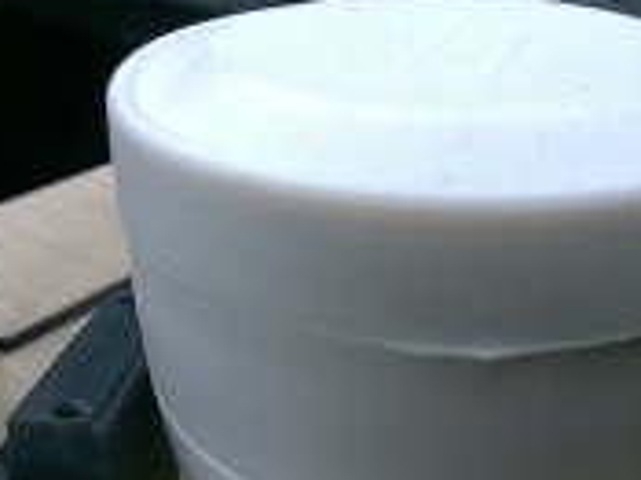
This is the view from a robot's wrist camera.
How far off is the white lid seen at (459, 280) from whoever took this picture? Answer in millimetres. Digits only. 54
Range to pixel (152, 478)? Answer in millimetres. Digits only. 85
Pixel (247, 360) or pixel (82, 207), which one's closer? pixel (247, 360)
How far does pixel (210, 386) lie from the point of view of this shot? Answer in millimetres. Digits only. 67
